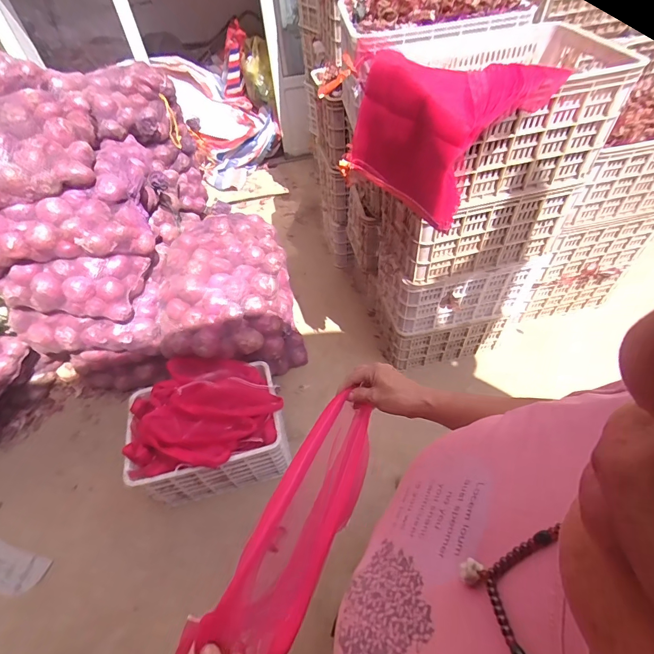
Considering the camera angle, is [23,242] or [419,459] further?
[23,242]

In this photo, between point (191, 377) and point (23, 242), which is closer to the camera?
point (23, 242)

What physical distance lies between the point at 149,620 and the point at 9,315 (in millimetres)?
1132

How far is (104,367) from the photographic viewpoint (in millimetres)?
1572

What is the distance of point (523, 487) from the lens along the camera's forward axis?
0.257m

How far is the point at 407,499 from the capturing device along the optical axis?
34.7 centimetres

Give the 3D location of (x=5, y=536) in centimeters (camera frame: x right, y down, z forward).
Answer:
(-116.1, 75.8, 140.2)

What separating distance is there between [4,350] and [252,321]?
0.963m

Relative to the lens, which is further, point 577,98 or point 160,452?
point 160,452

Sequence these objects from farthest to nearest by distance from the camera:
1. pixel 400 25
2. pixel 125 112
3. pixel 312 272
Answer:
pixel 312 272 > pixel 125 112 > pixel 400 25

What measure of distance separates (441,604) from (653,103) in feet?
5.272

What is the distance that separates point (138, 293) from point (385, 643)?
1.426 m

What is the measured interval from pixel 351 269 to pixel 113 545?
150.9 cm

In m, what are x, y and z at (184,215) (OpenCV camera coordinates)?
(-0.691, -0.541, 1.889)

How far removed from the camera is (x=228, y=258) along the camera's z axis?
1469 mm

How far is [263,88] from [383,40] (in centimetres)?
178.9

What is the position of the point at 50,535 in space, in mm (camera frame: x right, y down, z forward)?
(-993, 747, 1392)

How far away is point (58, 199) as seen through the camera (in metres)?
1.220

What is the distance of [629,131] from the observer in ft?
3.675

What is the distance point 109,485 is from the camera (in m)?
1.489

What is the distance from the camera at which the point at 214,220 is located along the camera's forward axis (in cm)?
151.3

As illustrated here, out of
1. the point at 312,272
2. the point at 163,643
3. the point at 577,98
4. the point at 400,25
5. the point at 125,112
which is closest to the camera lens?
the point at 577,98

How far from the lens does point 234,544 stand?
4.372 ft
